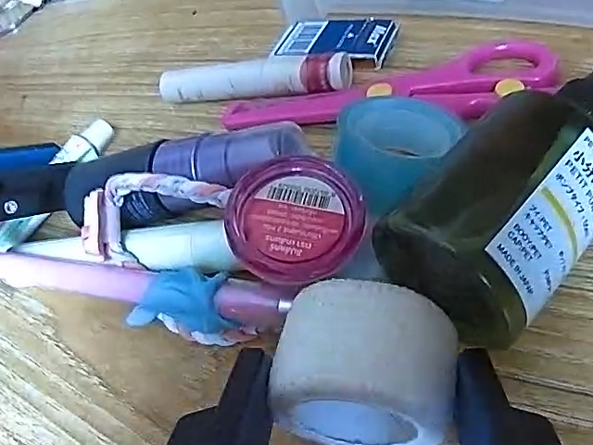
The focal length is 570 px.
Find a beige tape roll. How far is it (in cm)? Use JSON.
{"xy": [363, 366], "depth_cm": 10.0}
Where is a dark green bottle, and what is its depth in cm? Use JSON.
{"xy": [508, 218], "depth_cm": 11.1}
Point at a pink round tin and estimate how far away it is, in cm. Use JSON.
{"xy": [297, 218], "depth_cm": 14.1}
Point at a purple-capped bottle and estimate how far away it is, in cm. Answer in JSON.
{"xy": [184, 168], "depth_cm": 16.2}
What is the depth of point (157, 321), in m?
0.17
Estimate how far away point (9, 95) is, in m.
0.30
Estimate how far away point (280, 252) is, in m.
0.14
